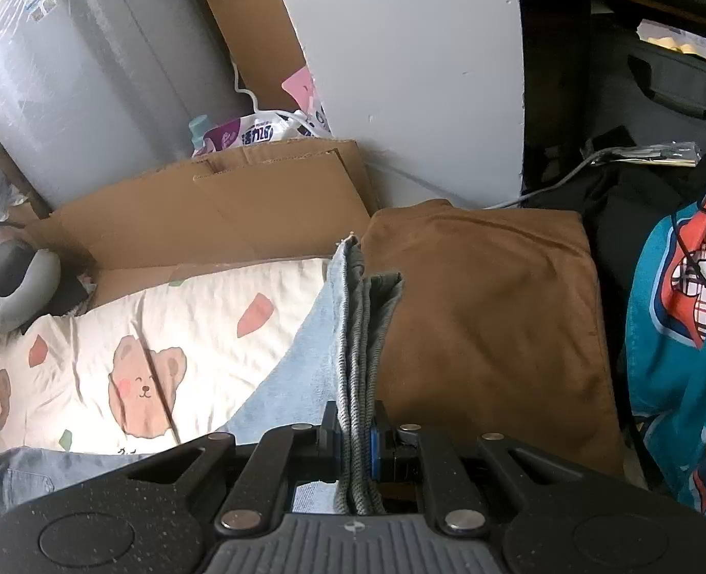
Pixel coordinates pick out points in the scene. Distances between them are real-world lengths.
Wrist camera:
[INFO] the spot at (x=204, y=466) distance from the spot at (x=586, y=381): 357 mm
[INFO] the spot at (x=49, y=178) distance from the spot at (x=346, y=114): 695 mm
[INFO] the spot at (x=279, y=294) distance from the spot at (x=311, y=100): 322 mm
[INFO] closer to camera (the spot at (x=346, y=114) vs the spot at (x=49, y=178)): the spot at (x=346, y=114)
[INFO] closer to viewer the spot at (x=478, y=65) vs the spot at (x=311, y=100): the spot at (x=478, y=65)
